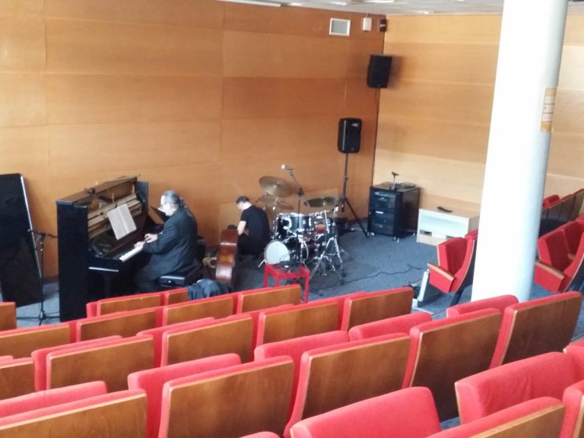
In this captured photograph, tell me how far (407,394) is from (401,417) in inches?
4.0

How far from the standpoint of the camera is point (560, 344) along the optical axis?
4.27m

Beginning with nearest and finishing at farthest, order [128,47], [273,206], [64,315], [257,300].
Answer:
[257,300] < [64,315] < [128,47] < [273,206]

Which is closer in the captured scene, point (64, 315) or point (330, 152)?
point (64, 315)

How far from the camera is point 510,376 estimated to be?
2.86 m

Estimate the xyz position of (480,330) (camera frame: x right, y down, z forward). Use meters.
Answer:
(1.03, 0.61, 3.73)

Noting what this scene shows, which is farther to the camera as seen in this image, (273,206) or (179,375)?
(273,206)

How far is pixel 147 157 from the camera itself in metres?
8.51

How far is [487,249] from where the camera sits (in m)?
5.32

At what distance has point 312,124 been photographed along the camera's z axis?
412 inches

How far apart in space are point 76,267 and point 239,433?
3.95m

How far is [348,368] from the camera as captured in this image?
3.19 meters

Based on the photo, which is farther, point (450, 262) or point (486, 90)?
point (486, 90)

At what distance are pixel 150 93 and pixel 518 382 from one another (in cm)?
651

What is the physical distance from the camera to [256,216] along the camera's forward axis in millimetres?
8635

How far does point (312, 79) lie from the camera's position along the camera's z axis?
1026 centimetres

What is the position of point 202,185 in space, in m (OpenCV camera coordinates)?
(-1.22, -0.45, 9.23)

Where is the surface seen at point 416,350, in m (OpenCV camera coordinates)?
(0.63, 0.67, 3.48)

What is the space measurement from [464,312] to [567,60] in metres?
6.53

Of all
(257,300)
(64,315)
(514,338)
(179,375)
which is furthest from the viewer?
(64,315)

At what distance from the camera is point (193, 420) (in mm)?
2778

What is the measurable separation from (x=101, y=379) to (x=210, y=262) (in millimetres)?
4815

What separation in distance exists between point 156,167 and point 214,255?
4.42ft
